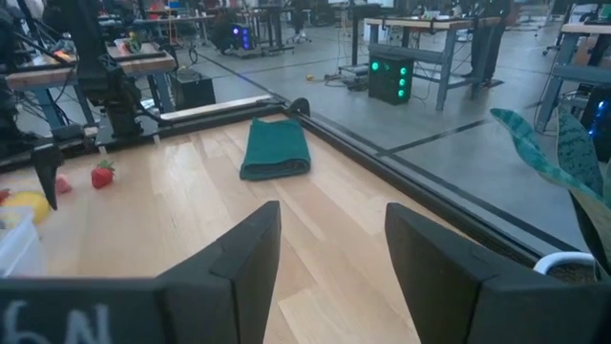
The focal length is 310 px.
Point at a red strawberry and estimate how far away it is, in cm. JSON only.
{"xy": [102, 173], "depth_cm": 52.4}
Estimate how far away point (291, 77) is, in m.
4.26
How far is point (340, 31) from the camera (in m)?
4.98
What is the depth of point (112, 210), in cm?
46.2
